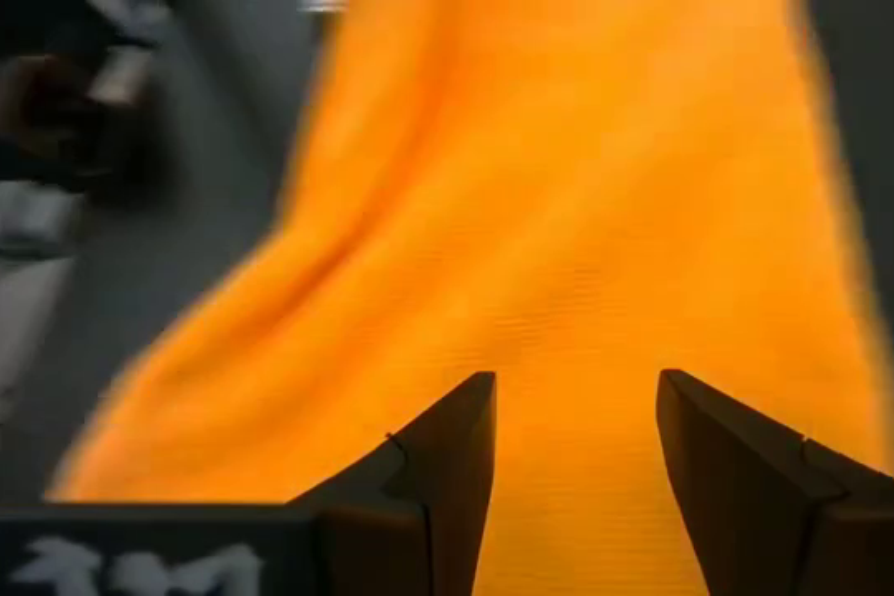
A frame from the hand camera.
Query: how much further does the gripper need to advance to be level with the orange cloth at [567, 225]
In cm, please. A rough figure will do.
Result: 7
